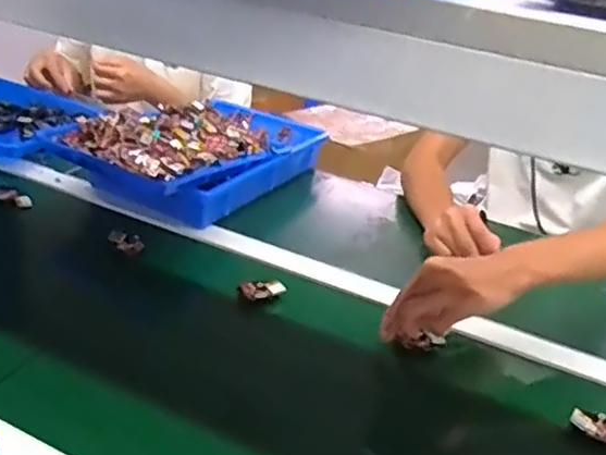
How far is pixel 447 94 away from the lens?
31.1 cm

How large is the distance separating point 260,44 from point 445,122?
10.2cm

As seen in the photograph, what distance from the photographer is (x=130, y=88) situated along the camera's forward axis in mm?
1209

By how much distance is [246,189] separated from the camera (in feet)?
3.205

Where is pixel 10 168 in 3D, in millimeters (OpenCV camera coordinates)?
(-452, -92, 1039)

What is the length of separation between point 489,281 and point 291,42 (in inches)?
17.16

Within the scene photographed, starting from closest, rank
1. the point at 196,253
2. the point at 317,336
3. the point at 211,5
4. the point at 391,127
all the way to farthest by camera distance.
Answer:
1. the point at 211,5
2. the point at 317,336
3. the point at 196,253
4. the point at 391,127

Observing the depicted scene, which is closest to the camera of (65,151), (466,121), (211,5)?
(466,121)

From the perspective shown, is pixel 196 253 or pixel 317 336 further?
pixel 196 253

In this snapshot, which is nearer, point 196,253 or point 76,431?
point 76,431

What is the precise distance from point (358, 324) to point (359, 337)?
0.019 m

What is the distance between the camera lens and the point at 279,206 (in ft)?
3.492

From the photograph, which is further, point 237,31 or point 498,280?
point 498,280

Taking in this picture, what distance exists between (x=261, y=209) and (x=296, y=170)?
11.0 cm

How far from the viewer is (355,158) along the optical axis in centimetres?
246.4

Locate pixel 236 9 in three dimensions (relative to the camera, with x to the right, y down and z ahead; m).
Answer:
(-0.033, -0.107, 0.346)

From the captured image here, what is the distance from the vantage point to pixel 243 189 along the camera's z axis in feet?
3.183

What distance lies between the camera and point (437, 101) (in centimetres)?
31.5

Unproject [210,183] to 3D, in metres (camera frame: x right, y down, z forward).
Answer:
(-0.123, -0.058, 0.905)

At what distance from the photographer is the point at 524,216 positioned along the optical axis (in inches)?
43.06

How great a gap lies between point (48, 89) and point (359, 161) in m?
1.358

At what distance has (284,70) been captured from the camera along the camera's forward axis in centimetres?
34.9

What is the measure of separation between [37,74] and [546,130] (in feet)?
3.665
